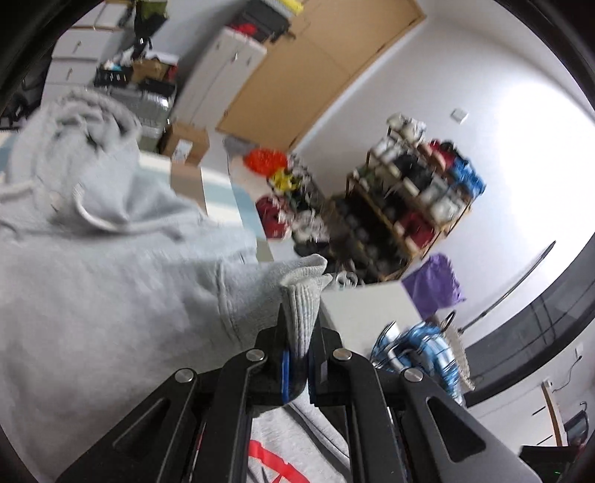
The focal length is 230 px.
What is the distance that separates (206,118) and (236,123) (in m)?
0.617

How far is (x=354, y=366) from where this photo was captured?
0.232 feet

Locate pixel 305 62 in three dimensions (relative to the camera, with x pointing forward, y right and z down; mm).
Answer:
(1273, 54, -1442)

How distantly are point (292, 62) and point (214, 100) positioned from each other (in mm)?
797

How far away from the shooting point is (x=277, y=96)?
146.6 centimetres

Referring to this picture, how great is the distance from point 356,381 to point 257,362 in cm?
3.5

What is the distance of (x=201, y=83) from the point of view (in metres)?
0.824

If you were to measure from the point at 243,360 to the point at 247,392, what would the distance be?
1.5 cm

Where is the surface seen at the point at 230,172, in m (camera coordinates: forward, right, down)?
(1.515, -0.483, -0.576)

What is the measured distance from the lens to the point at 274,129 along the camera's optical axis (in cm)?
172.1

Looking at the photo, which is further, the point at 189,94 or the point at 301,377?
the point at 189,94

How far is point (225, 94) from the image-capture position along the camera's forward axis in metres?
0.931

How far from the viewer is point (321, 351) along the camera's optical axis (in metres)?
0.083

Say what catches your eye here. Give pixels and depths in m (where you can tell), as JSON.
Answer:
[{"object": "ribbed grey cuff", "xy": [303, 297], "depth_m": 0.090}, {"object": "hoodie", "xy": [112, 297]}, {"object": "shoe rack", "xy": [413, 201]}]

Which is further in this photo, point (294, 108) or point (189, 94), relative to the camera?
point (294, 108)

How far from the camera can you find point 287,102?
1.540 meters

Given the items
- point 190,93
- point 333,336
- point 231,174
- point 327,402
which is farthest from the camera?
point 231,174

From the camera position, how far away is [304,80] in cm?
141.3
